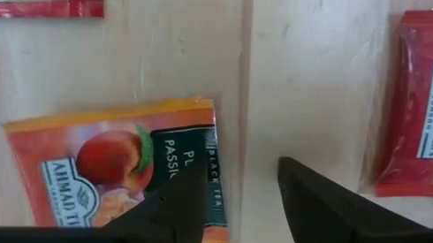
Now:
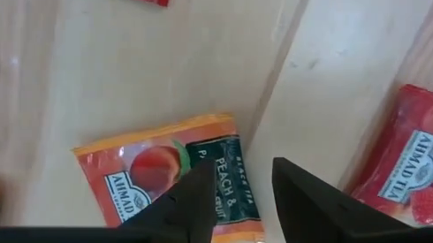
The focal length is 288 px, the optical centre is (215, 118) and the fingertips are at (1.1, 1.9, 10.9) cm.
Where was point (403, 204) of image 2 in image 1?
out of view
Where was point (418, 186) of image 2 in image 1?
out of view
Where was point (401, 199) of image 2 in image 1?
out of view
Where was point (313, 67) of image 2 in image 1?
[286, 33]
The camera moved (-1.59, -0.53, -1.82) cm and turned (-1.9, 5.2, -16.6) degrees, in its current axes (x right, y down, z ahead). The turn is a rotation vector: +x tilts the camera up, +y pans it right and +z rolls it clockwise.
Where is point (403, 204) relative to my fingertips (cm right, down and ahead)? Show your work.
Match in image 1: out of view, so can't triangulate
Depth by eye ≈ 12.2 cm
Right of the camera = (x - centre x) × depth / focal length = (403 - 215) × 12.2 / 288 = 8.0 cm
Down from the camera = (y - centre y) × depth / focal length = (204 - 118) × 12.2 / 288 = 3.6 cm
From the fingertips = (right, down, depth) - fingertips = (8.0, 3.6, 12.2) - (1.1, 1.9, 10.9) = (6.9, 1.7, 1.3) cm
Would closing now pinch that exact spot? no
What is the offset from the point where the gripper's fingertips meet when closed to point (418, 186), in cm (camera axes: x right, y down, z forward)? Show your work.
Match in image 1: out of view, so can't triangulate
Depth by eye ≈ 12.0 cm
Right of the camera ≈ 8.6 cm
Down from the camera ≈ 2.9 cm
From the fingertips = (right, down, depth) - fingertips = (8.6, 2.9, 12.0) - (1.1, 1.9, 10.9) = (7.5, 1.0, 1.1) cm
Would closing now pinch that exact spot? no
